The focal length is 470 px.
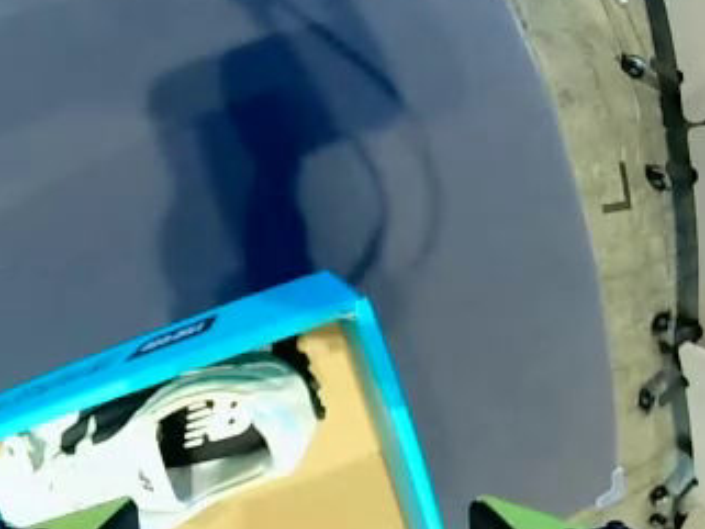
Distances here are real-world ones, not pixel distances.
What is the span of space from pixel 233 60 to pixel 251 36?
2.5cm

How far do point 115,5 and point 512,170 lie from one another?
359 millimetres

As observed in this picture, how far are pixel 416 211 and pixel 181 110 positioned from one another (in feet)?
0.65

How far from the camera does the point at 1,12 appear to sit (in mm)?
289

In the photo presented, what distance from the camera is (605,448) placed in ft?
1.35

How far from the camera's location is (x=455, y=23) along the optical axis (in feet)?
1.17

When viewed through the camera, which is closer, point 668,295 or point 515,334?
point 515,334

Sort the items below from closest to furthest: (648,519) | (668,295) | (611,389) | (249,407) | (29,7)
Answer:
(249,407), (29,7), (611,389), (668,295), (648,519)

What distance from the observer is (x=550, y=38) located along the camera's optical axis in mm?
1179

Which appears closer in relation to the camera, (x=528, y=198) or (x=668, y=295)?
(x=528, y=198)

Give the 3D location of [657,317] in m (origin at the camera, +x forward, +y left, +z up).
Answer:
(1.301, -1.021, -0.135)

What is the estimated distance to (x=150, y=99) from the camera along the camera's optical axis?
0.32m

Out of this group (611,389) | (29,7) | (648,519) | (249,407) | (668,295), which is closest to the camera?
(249,407)

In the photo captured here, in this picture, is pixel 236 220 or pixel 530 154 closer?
pixel 236 220

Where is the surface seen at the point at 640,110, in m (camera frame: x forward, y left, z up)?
(1.247, -0.936, 0.528)

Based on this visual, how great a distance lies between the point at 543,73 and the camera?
1.18m

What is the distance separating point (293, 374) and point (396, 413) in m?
0.09

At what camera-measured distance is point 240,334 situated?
0.21m

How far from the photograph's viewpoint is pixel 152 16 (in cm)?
31.6

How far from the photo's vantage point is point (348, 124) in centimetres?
34.7

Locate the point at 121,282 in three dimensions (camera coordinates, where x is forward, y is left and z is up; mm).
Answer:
(326, 176, -10)

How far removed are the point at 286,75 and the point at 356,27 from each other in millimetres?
72

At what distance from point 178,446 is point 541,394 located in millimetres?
314
